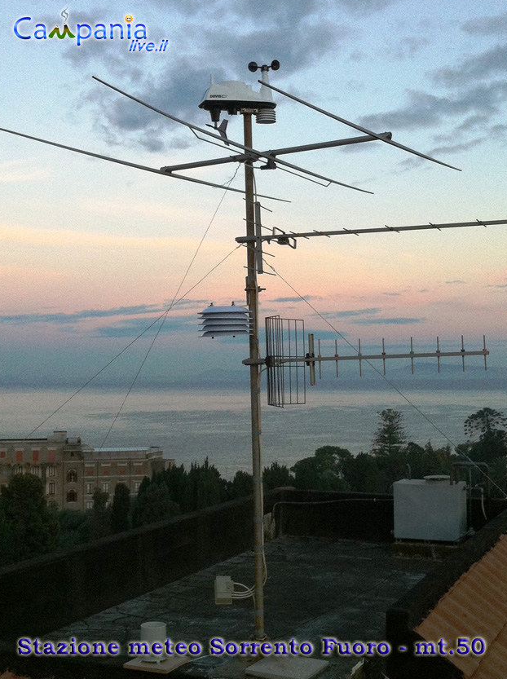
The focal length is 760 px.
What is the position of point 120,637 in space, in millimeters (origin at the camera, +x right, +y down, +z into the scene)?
(-1403, 3132, 7998)

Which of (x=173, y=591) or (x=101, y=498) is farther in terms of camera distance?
(x=101, y=498)

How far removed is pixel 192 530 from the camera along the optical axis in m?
10.5

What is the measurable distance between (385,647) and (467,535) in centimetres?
566

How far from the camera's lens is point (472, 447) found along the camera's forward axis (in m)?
65.1

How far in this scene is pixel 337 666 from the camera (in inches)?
267

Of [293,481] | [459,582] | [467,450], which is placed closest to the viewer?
[459,582]

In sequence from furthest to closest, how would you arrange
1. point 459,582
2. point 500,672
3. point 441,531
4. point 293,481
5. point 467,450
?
point 467,450 → point 293,481 → point 441,531 → point 459,582 → point 500,672

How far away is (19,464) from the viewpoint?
7996 centimetres

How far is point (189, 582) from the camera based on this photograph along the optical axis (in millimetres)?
9993

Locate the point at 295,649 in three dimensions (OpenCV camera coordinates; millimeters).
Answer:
(400, 2952, 7236)

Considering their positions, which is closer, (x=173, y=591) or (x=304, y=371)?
(x=304, y=371)

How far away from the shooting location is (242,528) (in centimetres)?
1162

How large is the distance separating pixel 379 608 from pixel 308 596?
0.92 m

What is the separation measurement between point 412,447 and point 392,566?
219 feet

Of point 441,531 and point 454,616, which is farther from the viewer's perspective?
point 441,531

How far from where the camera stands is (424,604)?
705 cm

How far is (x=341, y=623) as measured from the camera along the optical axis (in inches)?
332

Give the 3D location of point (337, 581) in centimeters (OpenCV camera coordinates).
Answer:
(113, 326, 1022)

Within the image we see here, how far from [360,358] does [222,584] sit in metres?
2.50

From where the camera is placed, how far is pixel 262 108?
7.02 metres

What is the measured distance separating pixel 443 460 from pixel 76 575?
58738 mm

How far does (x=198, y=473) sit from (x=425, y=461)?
17413 millimetres
